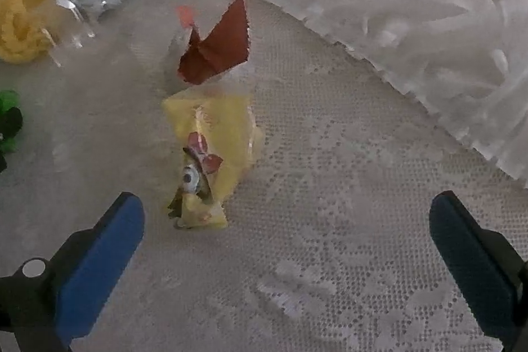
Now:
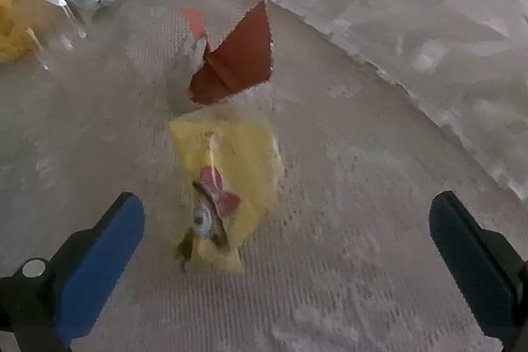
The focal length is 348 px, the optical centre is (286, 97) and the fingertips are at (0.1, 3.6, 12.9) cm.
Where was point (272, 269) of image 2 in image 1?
[256, 226]
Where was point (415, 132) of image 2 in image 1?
[383, 101]
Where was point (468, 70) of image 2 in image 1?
[431, 43]
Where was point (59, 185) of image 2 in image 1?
[74, 167]
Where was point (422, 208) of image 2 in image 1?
[390, 170]
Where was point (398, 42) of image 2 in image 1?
[364, 22]
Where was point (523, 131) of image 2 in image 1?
[485, 96]
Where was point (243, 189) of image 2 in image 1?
[225, 151]
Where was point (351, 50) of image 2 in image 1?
[323, 33]
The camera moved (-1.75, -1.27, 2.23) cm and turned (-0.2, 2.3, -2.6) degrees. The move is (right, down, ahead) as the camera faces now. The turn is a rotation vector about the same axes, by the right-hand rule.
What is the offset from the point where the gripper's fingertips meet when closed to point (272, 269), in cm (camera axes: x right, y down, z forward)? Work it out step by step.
Match in image 1: (256, 226)
Lens distortion: too large to triangulate
Depth ≈ 13.8 cm
Right of the camera ≈ -0.6 cm
Down from the camera ≈ 7.5 cm
Offset = (right, down, depth) - fingertips = (-0.6, 7.5, 13.8) - (0.1, 3.6, 12.9) = (-0.7, 3.9, 0.9) cm
Between the fingers? no
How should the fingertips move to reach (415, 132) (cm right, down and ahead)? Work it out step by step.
Match in image 1: (383, 101)
Lens distortion: too large to triangulate
Depth ≈ 15.1 cm
Right of the camera ≈ 5.9 cm
Down from the camera ≈ 1.6 cm
Offset = (right, down, depth) - fingertips = (5.9, 1.6, 15.1) - (0.1, 3.6, 12.9) = (5.8, -2.0, 2.2) cm
Between the fingers? no
